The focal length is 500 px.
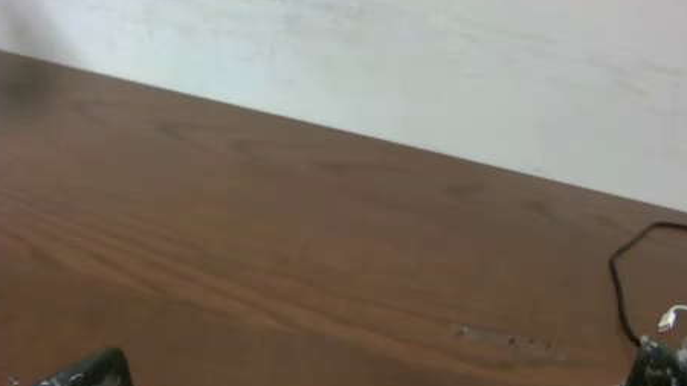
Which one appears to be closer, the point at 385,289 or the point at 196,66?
the point at 385,289

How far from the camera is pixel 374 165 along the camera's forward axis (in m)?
0.56

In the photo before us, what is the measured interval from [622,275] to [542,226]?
3.42 inches

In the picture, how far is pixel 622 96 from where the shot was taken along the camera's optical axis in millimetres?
543

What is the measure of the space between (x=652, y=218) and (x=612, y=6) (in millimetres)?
237

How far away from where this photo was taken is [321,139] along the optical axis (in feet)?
1.96

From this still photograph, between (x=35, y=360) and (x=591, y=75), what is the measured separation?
56.8 cm

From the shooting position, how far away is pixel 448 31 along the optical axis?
1.842 feet

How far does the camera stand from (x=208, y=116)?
2.000ft

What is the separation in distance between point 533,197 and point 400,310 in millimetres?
267

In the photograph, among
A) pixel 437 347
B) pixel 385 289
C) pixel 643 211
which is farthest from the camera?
pixel 643 211

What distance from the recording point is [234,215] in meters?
0.43

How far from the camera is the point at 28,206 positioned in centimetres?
41.0

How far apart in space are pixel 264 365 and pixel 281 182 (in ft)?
0.75

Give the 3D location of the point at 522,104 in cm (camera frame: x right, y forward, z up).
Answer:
(21.1, 57.4, 10.4)

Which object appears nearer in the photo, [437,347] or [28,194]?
[437,347]

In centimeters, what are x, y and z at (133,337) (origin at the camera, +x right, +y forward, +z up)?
(-12.9, 30.7, -8.9)

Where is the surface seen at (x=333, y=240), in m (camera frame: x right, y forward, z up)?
(-0.008, 0.424, -0.041)

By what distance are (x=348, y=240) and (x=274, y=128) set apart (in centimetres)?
23.1

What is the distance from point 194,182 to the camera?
1.558 ft

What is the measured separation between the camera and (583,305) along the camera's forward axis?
38.8cm

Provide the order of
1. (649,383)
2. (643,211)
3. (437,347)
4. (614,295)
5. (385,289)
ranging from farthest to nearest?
(643,211) → (614,295) → (385,289) → (437,347) → (649,383)

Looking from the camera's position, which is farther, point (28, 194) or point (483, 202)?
point (483, 202)
